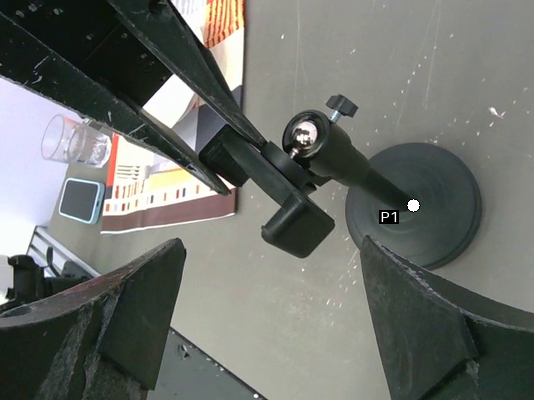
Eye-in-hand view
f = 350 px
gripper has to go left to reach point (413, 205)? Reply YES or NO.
NO
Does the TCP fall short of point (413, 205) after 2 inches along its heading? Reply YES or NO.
YES
